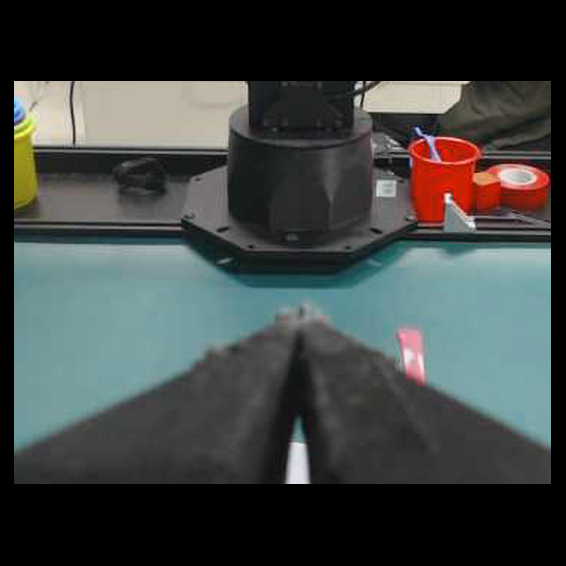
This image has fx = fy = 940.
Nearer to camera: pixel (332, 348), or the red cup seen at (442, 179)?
pixel (332, 348)

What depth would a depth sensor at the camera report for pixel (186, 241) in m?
0.832

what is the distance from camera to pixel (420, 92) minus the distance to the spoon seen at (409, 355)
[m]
0.780

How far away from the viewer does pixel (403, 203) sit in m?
0.874

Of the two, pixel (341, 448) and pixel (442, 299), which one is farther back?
pixel (442, 299)

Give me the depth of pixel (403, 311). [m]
0.735

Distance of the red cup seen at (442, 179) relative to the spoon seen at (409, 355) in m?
0.240

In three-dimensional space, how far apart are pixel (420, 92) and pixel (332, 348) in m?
1.389

